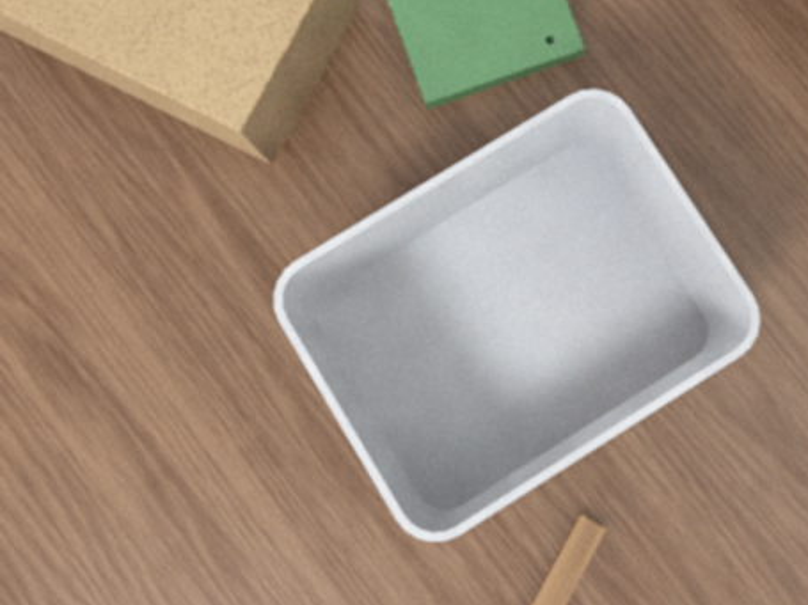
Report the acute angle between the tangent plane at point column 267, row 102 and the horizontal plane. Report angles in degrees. Roughly 89°
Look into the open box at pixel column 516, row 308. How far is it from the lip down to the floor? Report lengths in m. Roughly 0.084m
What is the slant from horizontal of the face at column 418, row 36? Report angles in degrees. Roughly 0°
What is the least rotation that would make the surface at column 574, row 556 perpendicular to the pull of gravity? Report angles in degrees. Roughly 0°
